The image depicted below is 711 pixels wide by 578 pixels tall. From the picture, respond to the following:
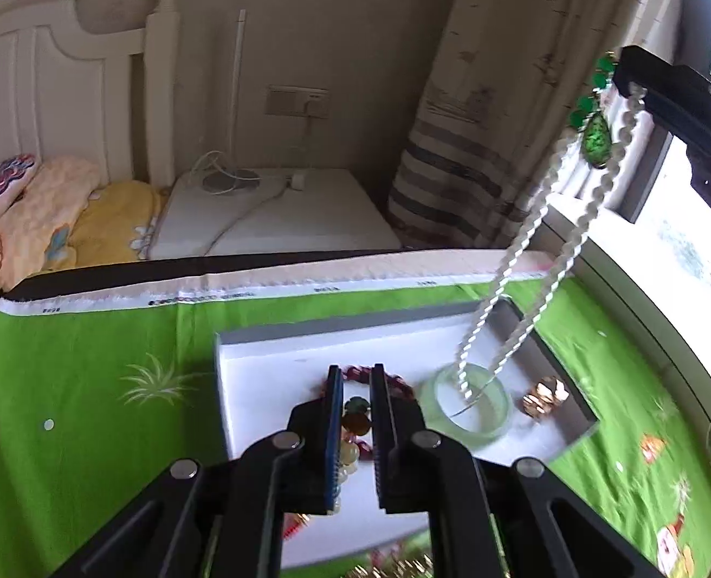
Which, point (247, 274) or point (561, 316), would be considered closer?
point (247, 274)

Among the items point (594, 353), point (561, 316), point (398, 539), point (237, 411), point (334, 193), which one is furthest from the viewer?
point (334, 193)

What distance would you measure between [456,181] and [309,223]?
0.343m

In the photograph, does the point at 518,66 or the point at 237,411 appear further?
the point at 518,66

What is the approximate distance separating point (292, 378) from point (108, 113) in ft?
2.874

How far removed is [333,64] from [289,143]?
25.9 centimetres

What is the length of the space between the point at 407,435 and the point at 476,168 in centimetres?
73.3

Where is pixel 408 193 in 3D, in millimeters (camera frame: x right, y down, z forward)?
(123, -224, 754)

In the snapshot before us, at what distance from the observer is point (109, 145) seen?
660 mm

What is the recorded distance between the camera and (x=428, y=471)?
67mm

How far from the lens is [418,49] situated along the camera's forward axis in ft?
2.523

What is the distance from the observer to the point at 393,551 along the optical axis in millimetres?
161

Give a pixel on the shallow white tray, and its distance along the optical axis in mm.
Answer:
[272,366], 247 mm

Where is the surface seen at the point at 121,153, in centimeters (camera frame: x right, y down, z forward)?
(-63.8, -37.1, 69.1)

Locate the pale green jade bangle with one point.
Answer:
(480, 406)

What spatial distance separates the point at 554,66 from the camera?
1.434 ft

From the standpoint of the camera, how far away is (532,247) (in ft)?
1.898

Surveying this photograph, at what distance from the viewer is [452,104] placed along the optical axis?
625 millimetres

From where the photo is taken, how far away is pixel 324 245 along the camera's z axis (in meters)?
0.650
